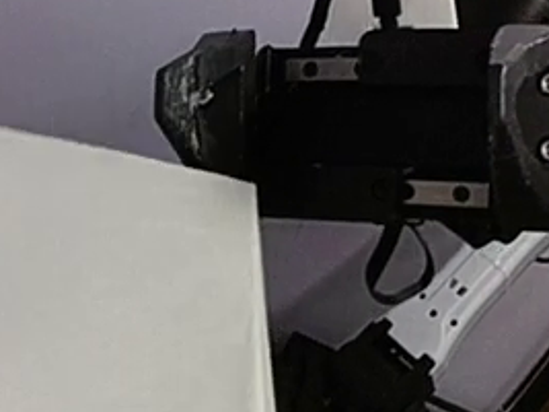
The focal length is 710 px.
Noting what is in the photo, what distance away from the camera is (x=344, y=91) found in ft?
0.846

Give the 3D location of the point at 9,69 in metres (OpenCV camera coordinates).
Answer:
(-0.293, -0.153, 0.738)

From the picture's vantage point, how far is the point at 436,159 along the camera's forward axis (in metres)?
0.246

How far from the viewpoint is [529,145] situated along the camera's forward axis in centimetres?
19.5

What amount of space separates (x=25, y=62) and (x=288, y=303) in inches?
15.86

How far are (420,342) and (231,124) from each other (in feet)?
1.168

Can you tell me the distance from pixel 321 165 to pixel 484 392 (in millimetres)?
663

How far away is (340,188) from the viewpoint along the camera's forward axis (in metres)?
0.250

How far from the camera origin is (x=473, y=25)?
310mm

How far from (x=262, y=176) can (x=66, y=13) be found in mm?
540

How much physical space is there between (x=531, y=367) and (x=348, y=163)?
0.654 meters

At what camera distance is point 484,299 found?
53.9 centimetres

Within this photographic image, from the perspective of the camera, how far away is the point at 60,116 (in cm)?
75.0

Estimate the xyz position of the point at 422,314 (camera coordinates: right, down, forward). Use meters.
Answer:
(0.115, 0.083, 0.537)

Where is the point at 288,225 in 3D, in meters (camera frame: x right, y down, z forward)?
(0.016, 0.021, 0.775)

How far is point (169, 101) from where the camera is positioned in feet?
0.624

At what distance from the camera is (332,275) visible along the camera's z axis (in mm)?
790

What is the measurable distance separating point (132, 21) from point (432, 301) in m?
0.415
